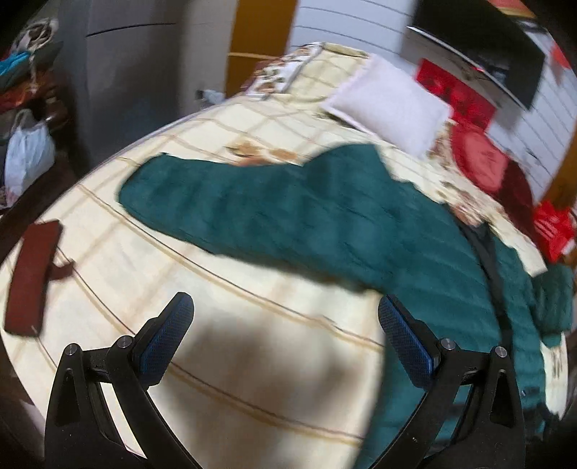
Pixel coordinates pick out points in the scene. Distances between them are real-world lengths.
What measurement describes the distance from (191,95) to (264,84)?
79.6 centimetres

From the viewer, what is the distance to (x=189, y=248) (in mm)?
214

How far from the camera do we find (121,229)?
8.26 inches

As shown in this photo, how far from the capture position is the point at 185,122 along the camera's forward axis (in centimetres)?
40.0

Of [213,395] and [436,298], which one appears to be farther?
[436,298]

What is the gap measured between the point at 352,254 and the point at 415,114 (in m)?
0.683

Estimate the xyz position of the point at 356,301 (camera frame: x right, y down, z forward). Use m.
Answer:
(0.070, 0.064, 0.206)

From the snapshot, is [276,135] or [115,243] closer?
[115,243]

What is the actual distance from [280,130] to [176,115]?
1.163 meters

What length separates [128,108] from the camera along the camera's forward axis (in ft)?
2.510

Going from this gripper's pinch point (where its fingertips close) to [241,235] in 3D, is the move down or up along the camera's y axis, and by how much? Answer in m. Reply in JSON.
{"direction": "up", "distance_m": 0.035}

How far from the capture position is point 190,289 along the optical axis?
0.184 meters

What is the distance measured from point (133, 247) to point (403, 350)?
249mm

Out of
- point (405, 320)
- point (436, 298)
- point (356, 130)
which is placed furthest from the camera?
point (356, 130)

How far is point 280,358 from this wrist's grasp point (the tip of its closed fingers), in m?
0.070

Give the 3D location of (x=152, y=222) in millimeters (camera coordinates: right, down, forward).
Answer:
(-144, -15, 211)

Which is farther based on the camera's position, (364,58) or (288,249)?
(364,58)

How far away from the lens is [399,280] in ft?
0.669

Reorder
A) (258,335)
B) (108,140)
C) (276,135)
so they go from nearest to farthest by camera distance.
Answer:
(258,335), (276,135), (108,140)

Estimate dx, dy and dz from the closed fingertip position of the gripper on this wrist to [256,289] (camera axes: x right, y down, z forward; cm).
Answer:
(-2.6, 1.4, 6.8)

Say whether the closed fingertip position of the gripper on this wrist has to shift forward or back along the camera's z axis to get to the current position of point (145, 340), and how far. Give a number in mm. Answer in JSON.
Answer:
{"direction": "back", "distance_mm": 66}

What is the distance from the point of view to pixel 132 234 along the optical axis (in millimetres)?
210

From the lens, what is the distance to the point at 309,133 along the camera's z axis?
469mm

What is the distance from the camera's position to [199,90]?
109.0 cm

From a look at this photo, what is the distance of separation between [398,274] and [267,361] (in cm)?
15.3

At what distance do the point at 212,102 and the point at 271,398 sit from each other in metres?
1.424

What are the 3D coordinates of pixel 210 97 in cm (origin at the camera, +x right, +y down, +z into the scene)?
(-44.9, -83.6, 110.3)
